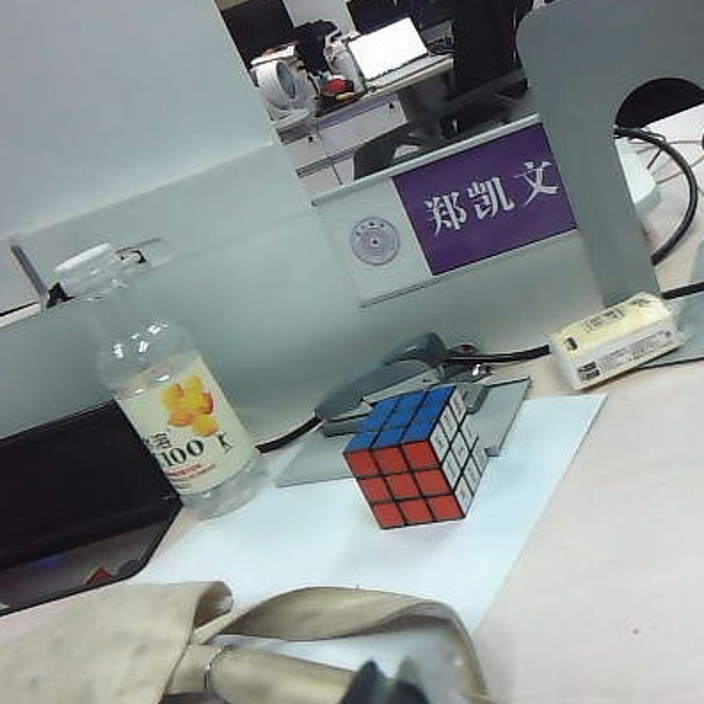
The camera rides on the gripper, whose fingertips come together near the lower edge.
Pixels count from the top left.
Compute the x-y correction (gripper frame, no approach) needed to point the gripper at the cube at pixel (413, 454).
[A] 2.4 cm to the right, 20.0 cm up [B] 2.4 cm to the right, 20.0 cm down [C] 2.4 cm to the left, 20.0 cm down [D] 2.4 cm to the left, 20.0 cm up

C

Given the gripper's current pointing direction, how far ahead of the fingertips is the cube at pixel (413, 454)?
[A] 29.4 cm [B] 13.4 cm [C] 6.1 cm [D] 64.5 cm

A

